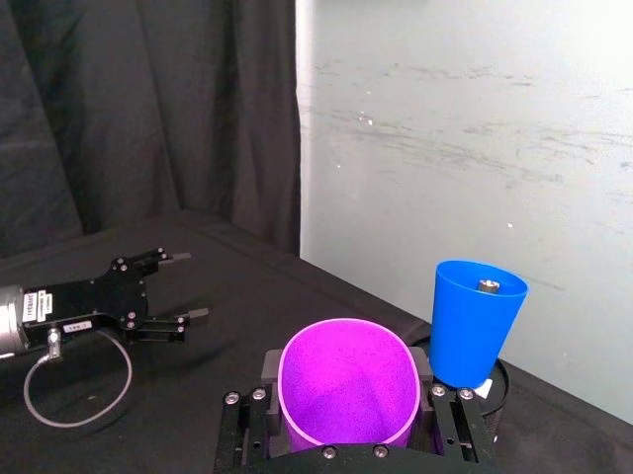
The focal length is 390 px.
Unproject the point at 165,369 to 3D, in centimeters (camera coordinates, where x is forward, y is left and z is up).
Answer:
(43.7, 16.9, -14.9)

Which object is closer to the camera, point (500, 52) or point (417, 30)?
point (500, 52)

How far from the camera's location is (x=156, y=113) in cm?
75.4

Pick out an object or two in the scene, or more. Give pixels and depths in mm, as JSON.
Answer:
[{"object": "dark curtain", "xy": [149, 110], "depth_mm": 744}]

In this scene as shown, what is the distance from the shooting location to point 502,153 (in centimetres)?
65.2

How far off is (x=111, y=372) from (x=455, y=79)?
67.4cm

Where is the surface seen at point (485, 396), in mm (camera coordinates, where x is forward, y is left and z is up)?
(284, -125, -117)

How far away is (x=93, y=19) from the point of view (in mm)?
641

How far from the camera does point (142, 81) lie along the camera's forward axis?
0.718m

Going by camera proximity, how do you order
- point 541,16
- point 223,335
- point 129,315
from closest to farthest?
point 129,315 → point 223,335 → point 541,16

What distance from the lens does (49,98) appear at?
0.638m

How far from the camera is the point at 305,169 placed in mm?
985

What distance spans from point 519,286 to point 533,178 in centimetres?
42.9

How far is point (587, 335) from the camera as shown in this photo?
65.1 centimetres

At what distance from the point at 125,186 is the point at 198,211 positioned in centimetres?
15.5

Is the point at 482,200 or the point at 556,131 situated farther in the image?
the point at 482,200

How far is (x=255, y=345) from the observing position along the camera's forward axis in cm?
47.5

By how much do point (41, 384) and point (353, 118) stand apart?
707 millimetres
